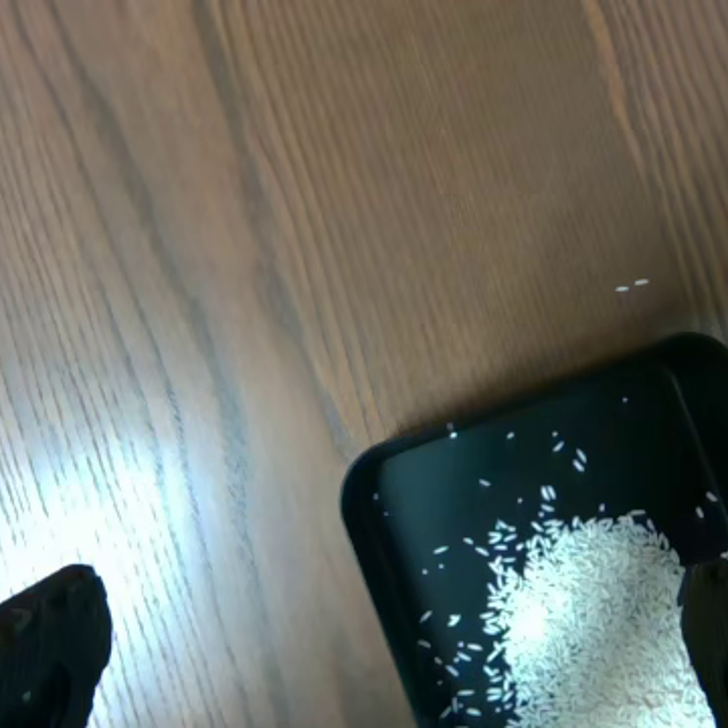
**What distance is the black tray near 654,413 from the camera at?**
About 32.1 centimetres

**In order to align with the black tray, should the arm translate left or right?**
Right

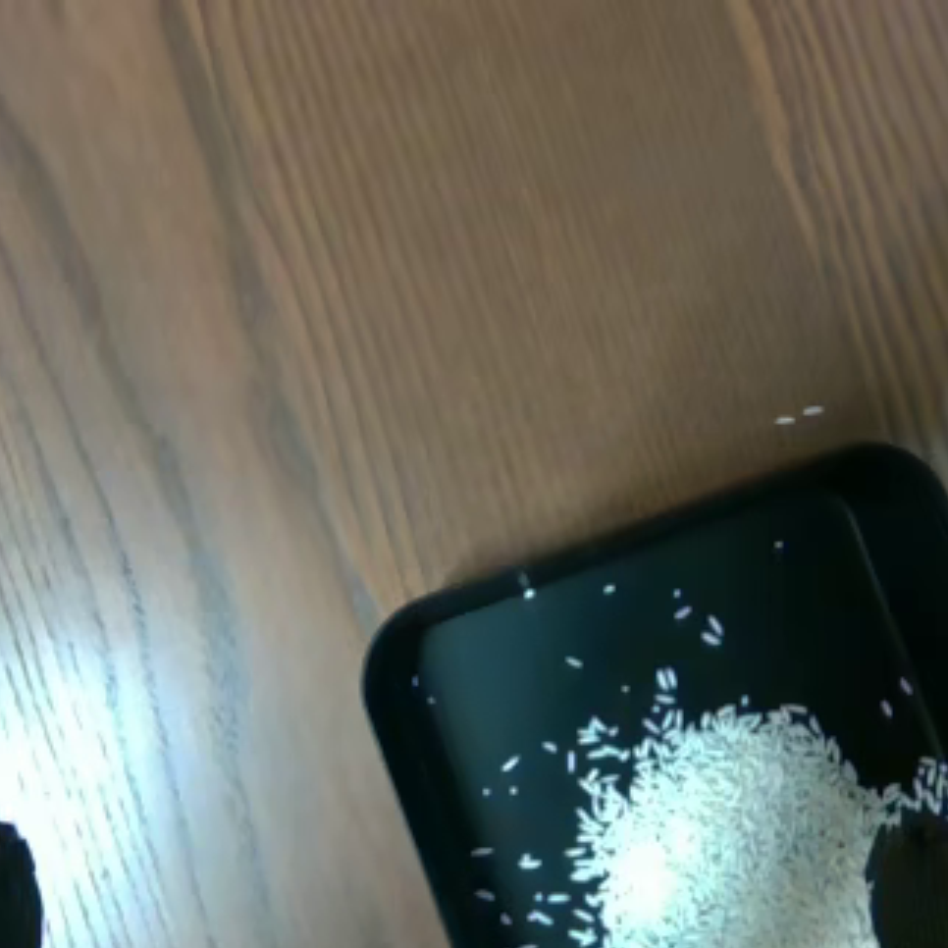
**What distance is the black tray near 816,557 from the camera at?**
About 32.3 centimetres

**In order to align with the black tray, should the arm translate left or right?**
Right

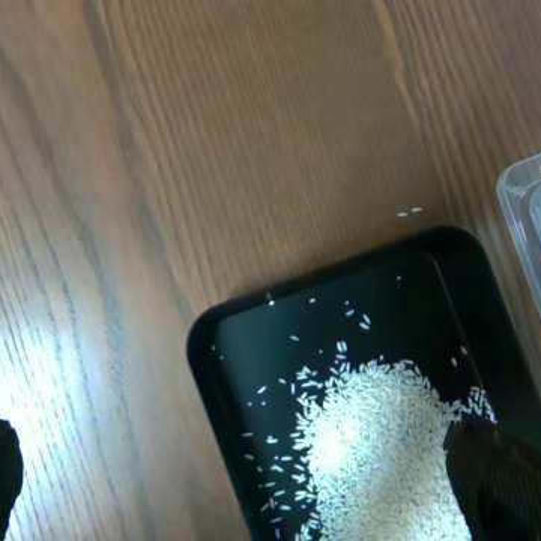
**What distance is the black tray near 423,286 from the camera at?**
About 32.3 centimetres

**In order to align with the black tray, should the arm translate left or right?**
Right

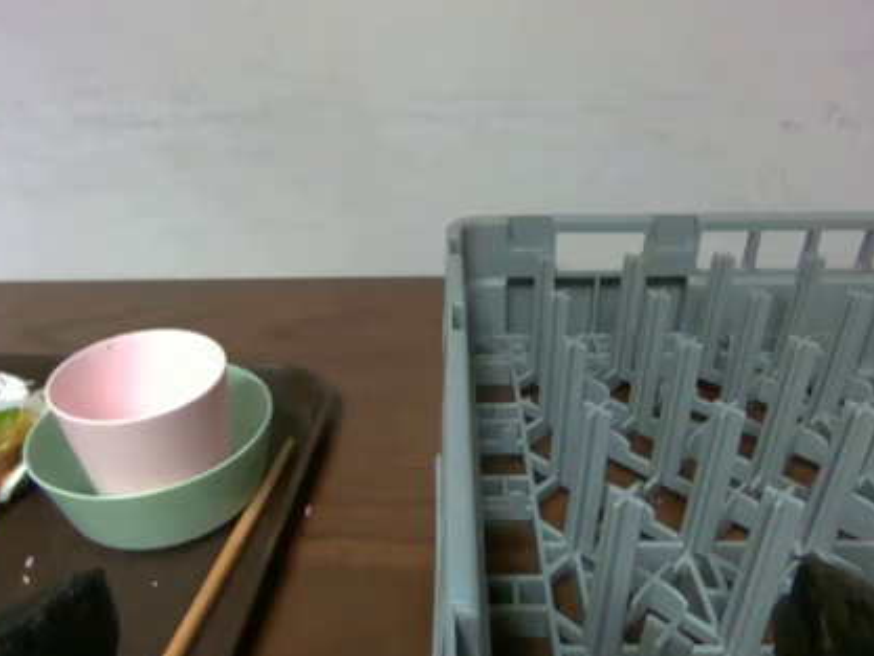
**What distance is the green bowl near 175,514 from the camera at?**
About 30.2 centimetres

**In order to align with the cup near 137,390, should the arm translate left or right?**
Left

